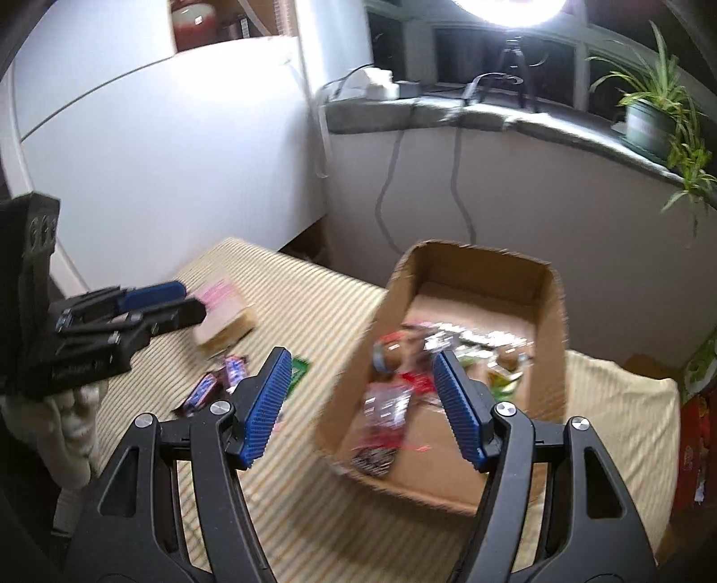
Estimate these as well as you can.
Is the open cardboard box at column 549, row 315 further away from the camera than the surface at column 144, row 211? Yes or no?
no
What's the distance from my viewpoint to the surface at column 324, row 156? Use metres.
0.649 metres.
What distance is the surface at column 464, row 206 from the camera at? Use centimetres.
Estimated at 52.7 centimetres.
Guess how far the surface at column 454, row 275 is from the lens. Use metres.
I'd estimate 0.328 metres.
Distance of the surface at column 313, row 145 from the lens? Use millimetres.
Around 648 millimetres.
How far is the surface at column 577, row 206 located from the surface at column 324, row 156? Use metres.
Approximately 0.591 metres.
